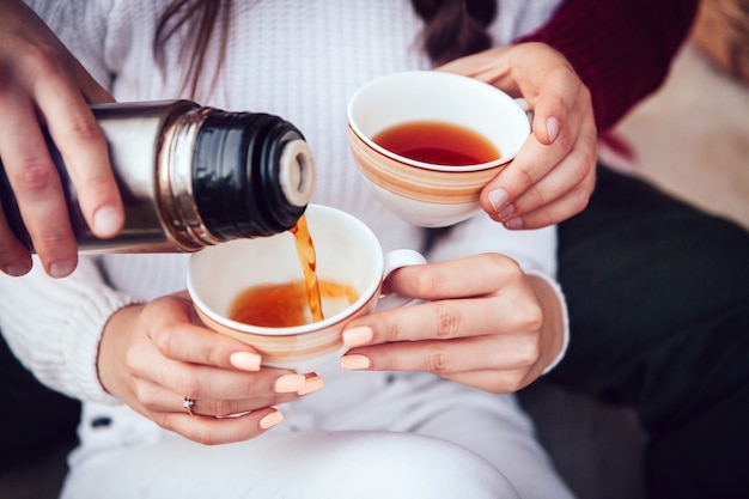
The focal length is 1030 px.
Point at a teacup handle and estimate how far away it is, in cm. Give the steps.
Position in the image: (394, 266)
Edge pixels: (387, 309), (407, 249)
Size in pixels = √((407 − 387)² + (309 − 249)²) = 63 px
True size ≈ 2.9 cm
Depth = focal length × true size ÷ size in pixels = 1030 × 2.9 ÷ 63 = 47.4 cm
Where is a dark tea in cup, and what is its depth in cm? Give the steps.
Position in the image: (287, 303)
Edge pixels: (229, 310), (357, 296)
Size in pixels = √((357 − 229)² + (310 − 296)²) = 129 px
True size ≈ 6.5 cm
Depth = focal length × true size ÷ size in pixels = 1030 × 6.5 ÷ 129 = 51.9 cm
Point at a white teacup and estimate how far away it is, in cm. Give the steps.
Position in the image: (284, 267)
Edge pixels: (195, 303), (425, 260)
Size in pixels = √((425 − 195)² + (303 − 260)²) = 234 px
True size ≈ 11.1 cm
Depth = focal length × true size ÷ size in pixels = 1030 × 11.1 ÷ 234 = 48.9 cm
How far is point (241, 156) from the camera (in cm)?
40.3
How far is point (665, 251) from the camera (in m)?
0.668
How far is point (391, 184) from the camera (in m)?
0.487
